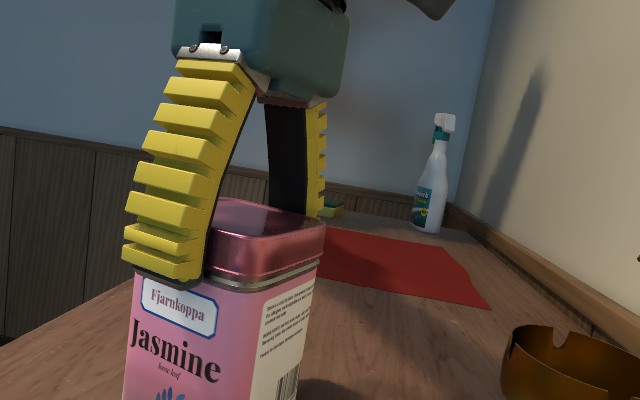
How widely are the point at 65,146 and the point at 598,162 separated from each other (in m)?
1.573

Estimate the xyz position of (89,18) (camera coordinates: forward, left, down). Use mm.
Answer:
(1422, 785, -618)

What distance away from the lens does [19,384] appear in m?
0.233

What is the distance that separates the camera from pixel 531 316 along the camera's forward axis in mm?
486

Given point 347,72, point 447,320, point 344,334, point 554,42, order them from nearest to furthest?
point 344,334
point 447,320
point 554,42
point 347,72

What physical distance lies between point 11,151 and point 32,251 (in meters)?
0.369

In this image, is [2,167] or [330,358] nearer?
[330,358]

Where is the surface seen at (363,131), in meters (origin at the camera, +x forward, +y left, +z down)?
(1.353, -0.141, -0.222)

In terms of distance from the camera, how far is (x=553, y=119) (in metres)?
0.699

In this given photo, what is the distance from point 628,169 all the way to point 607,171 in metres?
0.041

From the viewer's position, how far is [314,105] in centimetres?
22.1

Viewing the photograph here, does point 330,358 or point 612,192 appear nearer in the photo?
point 330,358

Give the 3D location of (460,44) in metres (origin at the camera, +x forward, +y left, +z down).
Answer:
(1.288, -0.434, -0.480)

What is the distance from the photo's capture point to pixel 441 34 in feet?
4.236

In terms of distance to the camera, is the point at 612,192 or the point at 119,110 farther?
the point at 119,110

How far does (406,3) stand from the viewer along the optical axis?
1.293 meters

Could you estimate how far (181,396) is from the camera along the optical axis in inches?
7.48

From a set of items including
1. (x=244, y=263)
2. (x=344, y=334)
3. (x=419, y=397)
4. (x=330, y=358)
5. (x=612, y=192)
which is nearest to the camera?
(x=244, y=263)

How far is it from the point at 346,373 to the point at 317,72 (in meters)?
0.211

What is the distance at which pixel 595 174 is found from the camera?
0.541 m

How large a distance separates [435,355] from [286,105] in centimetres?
24.8

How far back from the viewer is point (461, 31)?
128.3 centimetres

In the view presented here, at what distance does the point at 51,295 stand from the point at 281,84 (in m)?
1.726
